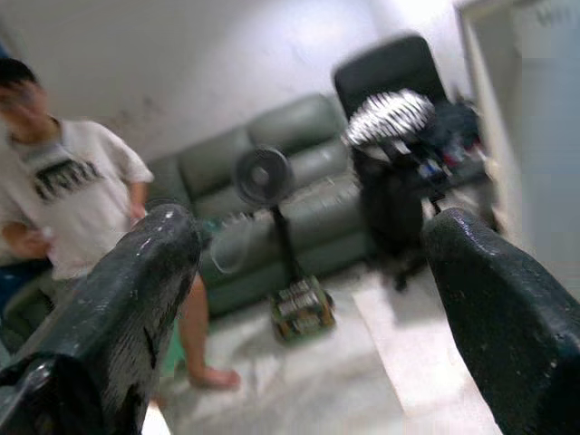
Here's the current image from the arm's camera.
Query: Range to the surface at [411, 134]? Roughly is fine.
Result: 114 centimeters
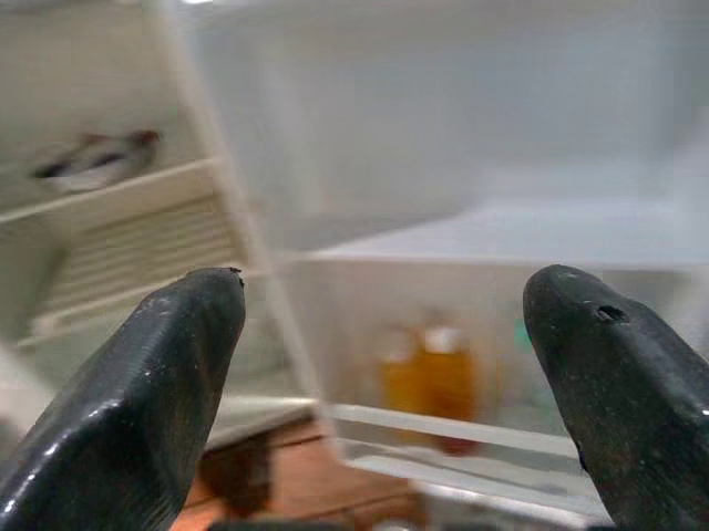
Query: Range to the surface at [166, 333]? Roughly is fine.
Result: 7 centimeters
